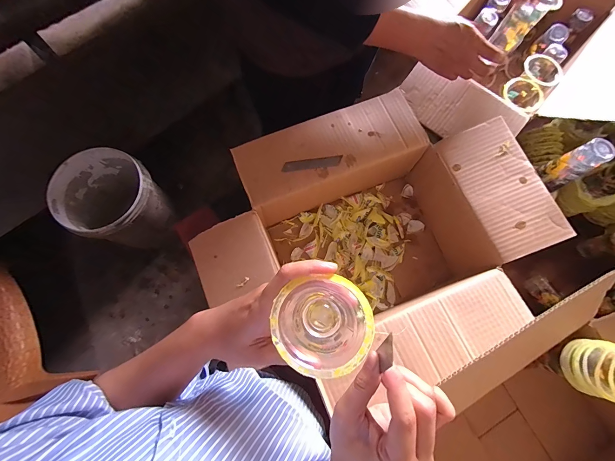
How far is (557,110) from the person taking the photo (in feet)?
1.707

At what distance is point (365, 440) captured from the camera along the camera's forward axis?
0.699ft

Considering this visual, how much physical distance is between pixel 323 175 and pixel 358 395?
13.71 inches

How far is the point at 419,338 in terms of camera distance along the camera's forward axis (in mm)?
424

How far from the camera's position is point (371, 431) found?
21.2 centimetres

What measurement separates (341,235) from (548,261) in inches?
17.13

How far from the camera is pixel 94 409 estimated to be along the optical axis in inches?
10.51

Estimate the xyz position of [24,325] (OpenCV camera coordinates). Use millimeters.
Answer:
(-879, 297, 912)

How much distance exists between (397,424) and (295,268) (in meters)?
0.122

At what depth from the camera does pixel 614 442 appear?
1.576 ft

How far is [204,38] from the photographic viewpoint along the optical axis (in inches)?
41.22

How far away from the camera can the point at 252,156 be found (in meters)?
0.493

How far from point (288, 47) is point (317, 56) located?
7.4 cm

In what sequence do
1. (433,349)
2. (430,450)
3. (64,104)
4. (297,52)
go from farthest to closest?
(64,104) > (297,52) > (433,349) > (430,450)

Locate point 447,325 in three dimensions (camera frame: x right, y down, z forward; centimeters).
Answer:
(20.4, 13.8, 42.9)

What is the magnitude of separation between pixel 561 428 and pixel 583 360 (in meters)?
0.246

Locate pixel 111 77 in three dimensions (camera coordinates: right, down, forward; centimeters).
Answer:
(-61.0, -47.7, 91.2)

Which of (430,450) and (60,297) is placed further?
(60,297)

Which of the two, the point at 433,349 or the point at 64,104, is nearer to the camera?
the point at 433,349

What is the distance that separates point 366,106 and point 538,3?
1.040 ft

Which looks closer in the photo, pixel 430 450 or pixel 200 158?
pixel 430 450

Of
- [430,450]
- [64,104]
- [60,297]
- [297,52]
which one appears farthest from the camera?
[60,297]

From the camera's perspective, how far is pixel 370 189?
2.020 feet
